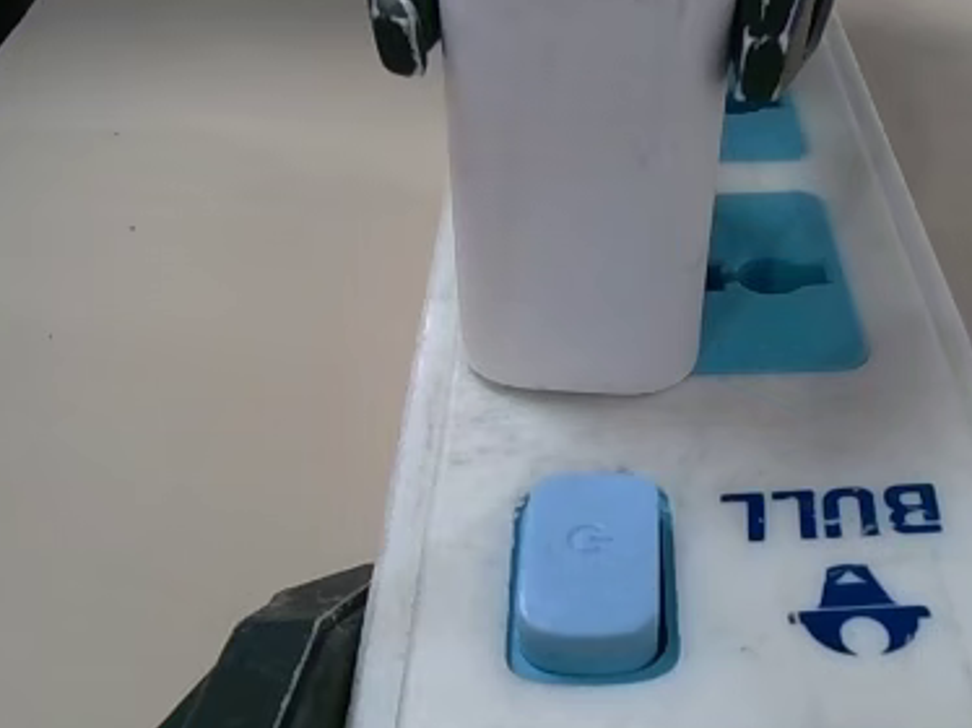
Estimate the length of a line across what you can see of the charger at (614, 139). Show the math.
Physical size ≈ 2.2 cm
Opposite edges: (448, 139), (718, 139)
Apparent size = 718 - 448 = 270 px
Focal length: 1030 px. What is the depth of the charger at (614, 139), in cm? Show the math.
Depth = focal length · physical size / apparent size = 1030 · 2.2 / 270 = 8.4 cm
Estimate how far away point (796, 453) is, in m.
0.090
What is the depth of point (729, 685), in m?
0.074
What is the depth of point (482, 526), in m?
0.086
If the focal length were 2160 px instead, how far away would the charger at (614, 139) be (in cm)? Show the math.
Depth = focal length · physical size / apparent size = 2160 · 2.2 / 270 = 17.6 cm
